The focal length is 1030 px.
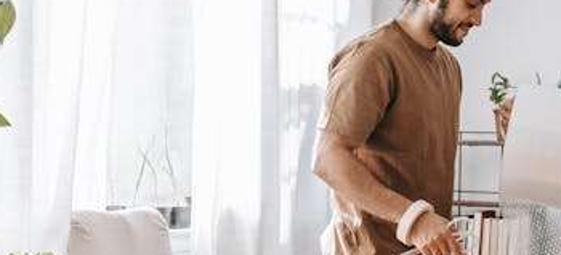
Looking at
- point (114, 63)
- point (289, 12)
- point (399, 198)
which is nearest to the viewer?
point (399, 198)

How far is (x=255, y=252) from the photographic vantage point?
3.38 meters

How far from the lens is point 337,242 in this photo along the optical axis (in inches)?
75.9

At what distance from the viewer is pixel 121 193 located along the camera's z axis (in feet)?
10.4

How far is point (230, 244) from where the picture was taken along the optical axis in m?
3.30

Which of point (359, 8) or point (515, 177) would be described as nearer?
point (515, 177)

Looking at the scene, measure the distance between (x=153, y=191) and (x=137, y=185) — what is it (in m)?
0.07

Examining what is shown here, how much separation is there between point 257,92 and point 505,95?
47.9 inches

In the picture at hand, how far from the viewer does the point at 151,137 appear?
3265 mm

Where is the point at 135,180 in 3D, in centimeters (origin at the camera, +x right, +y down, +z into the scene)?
(-44, 16, 321)

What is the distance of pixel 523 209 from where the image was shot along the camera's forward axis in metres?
2.00

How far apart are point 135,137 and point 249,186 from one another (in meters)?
0.40

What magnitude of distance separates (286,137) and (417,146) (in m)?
1.69

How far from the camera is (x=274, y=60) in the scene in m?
3.46

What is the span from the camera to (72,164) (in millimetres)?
2601

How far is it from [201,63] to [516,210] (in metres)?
1.48

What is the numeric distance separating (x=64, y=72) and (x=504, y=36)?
2330mm

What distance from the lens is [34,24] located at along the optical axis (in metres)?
2.50

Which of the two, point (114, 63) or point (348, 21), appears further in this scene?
point (348, 21)

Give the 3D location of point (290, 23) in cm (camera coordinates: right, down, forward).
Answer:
(4, -36, 360)

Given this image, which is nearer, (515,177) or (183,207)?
(515,177)

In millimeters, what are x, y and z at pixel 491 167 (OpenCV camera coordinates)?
(908, 173, 4399)

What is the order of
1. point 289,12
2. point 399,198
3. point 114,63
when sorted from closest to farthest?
point 399,198 < point 114,63 < point 289,12
